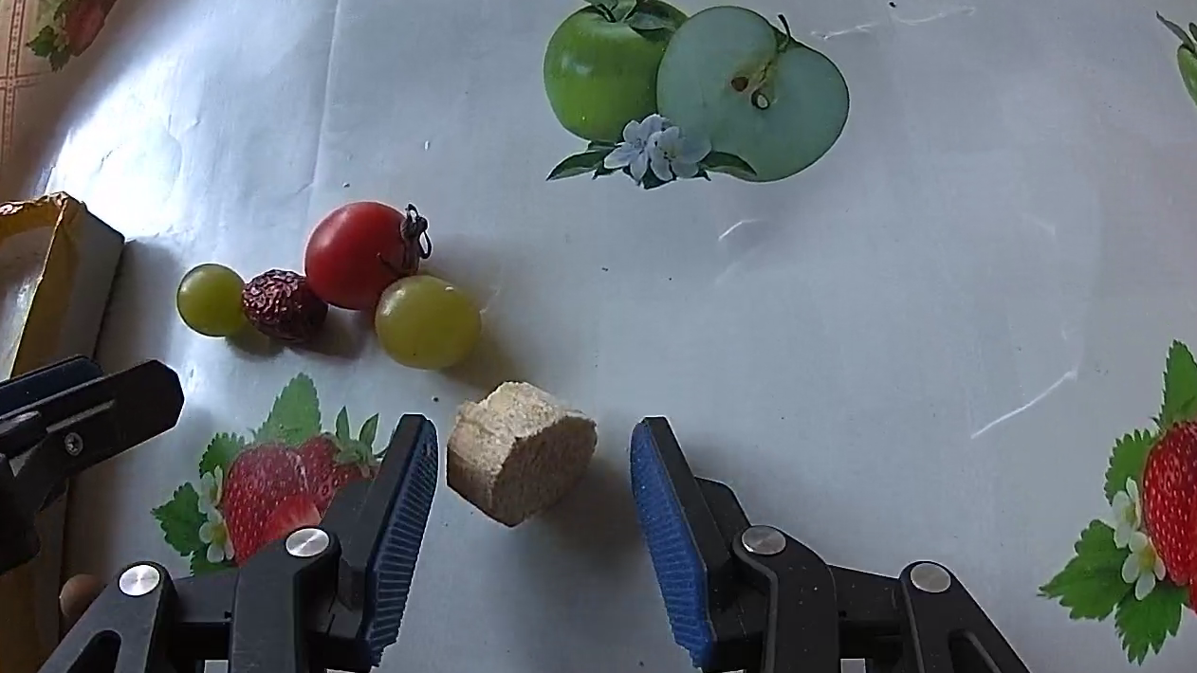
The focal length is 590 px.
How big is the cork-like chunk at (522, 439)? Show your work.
Physical size ~ 2.8 cm
Opposite edges: (482, 512), (549, 393)
Size in pixels = sqrt((549 - 482)**2 + (512 - 393)**2) = 137 px
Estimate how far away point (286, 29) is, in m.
0.211
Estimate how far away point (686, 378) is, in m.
0.130
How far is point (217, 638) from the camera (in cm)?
6.2
